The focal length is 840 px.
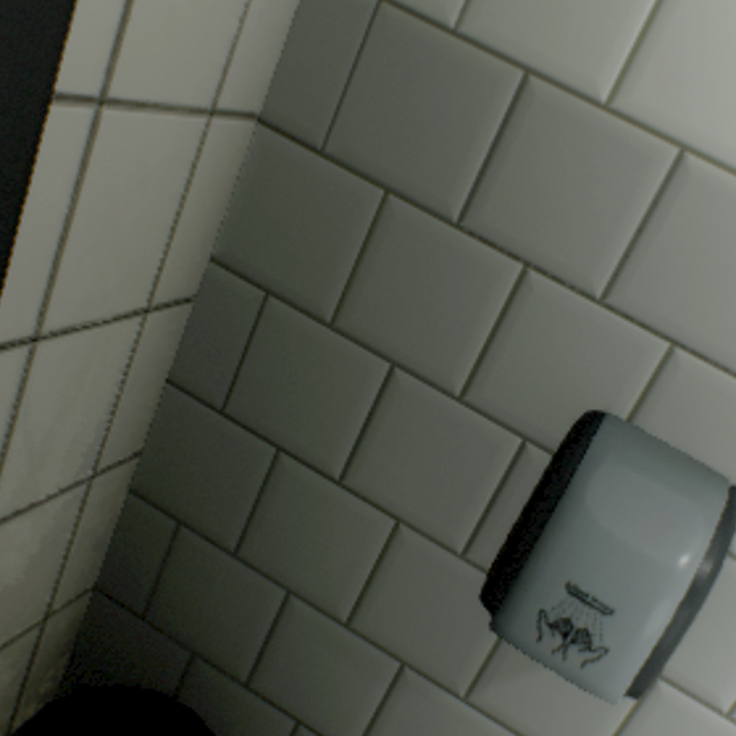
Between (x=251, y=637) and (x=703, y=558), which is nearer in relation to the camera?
(x=703, y=558)

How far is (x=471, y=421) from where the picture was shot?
1366 mm

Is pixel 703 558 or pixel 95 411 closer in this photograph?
pixel 703 558

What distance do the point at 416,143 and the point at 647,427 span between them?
563mm

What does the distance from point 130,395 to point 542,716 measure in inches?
35.7

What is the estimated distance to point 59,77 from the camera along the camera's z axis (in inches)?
38.8

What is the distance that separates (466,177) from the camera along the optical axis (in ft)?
4.20

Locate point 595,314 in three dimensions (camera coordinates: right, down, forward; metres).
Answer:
(0.35, -0.08, 1.25)

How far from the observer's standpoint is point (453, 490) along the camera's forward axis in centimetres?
141

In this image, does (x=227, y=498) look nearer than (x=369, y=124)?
No

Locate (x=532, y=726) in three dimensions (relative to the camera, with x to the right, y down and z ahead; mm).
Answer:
(294, 634, 1450)

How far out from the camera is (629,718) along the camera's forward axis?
1.37 meters

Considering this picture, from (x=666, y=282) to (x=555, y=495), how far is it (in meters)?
0.35

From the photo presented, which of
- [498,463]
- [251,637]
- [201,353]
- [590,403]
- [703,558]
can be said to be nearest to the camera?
[703,558]

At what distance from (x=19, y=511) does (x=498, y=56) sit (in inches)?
39.8

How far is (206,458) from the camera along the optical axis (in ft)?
5.22

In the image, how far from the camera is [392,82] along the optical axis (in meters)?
1.29

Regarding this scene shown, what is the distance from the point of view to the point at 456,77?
1.25 meters

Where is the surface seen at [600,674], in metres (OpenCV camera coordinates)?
(0.33, 0.43, 1.13)

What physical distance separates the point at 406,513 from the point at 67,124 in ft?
2.62

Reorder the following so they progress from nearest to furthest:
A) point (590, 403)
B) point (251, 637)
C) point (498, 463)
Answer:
1. point (590, 403)
2. point (498, 463)
3. point (251, 637)

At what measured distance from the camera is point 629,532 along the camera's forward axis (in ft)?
3.69

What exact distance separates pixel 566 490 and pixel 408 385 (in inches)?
13.7
